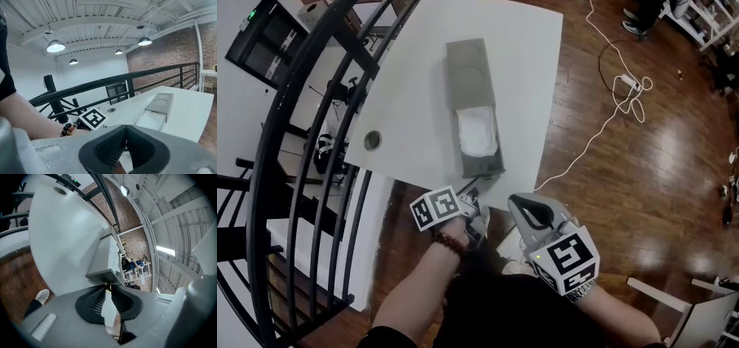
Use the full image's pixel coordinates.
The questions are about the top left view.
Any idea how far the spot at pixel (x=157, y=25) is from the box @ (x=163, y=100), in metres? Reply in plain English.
The vector from the spot at pixel (x=157, y=25) to the box @ (x=163, y=100) has a length of 4.064 metres.
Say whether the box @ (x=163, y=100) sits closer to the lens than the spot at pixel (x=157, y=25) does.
Yes
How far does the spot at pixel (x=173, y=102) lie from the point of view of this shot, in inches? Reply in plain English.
From the viewpoint of this photo, the spot at pixel (x=173, y=102) is 15.0 inches away.
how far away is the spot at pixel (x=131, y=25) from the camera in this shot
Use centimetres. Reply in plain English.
The spot at pixel (x=131, y=25) appears at a camera distance of 220.3 centimetres.
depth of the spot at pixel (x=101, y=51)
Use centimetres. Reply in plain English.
The distance from the camera to the spot at pixel (x=101, y=51) is 520.9 centimetres.
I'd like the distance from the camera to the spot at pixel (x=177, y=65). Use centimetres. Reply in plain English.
The z-distance from the camera to the spot at pixel (x=177, y=65) is 103.0 centimetres.
